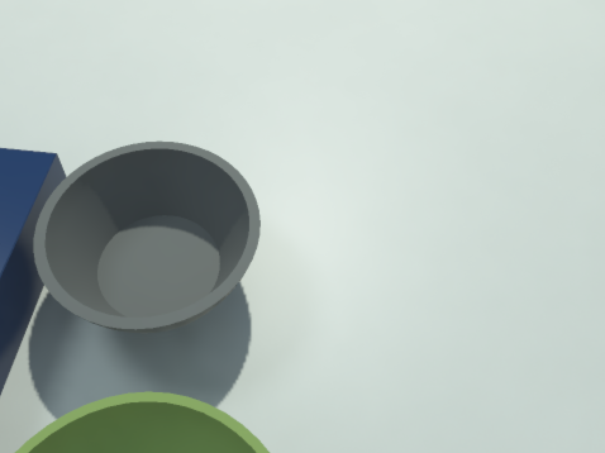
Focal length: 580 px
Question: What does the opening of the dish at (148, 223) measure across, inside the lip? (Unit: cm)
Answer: 8 centimeters

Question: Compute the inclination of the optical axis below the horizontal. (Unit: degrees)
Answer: 56 deg

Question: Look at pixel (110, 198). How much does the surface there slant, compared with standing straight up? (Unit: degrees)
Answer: 24 deg

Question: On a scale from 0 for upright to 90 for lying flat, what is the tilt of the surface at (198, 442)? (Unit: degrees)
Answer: 33 deg

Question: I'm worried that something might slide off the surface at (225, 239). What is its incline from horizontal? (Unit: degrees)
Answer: 64 deg

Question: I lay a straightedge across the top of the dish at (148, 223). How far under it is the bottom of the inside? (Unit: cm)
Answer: 3 centimeters

